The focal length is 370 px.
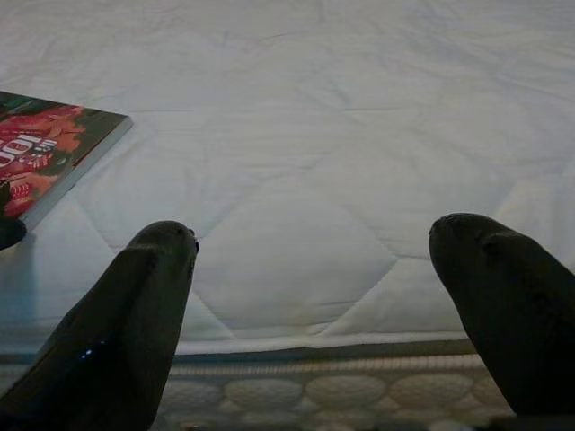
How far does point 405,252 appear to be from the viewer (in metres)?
0.24

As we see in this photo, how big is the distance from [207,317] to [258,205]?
0.276ft

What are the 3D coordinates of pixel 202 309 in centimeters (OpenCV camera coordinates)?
(-5.7, 6.5, 24.6)

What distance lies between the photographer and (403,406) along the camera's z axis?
0.30m

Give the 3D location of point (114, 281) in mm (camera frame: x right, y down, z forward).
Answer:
(-33, 13, 69)

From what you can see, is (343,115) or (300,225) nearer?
(300,225)

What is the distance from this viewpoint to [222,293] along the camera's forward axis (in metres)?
0.24

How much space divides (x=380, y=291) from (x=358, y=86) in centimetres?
20.3

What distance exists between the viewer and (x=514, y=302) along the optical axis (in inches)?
2.77

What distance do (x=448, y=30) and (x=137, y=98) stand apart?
0.35 meters

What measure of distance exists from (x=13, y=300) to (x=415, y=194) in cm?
28.5

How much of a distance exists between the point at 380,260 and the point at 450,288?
14.4 centimetres

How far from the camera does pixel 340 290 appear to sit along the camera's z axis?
9.36 inches

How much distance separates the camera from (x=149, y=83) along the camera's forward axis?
0.38m

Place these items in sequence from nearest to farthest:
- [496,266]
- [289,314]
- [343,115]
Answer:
[496,266] → [289,314] → [343,115]

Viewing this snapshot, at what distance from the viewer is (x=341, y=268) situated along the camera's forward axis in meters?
0.24

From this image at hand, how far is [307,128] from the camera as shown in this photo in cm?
30.3

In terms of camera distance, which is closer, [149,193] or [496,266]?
[496,266]

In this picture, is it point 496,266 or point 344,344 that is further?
point 344,344

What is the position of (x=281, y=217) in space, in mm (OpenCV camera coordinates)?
(-4, 3, 252)

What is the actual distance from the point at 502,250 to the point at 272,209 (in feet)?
0.62

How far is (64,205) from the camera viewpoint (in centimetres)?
27.2

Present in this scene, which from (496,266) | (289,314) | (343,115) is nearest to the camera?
(496,266)
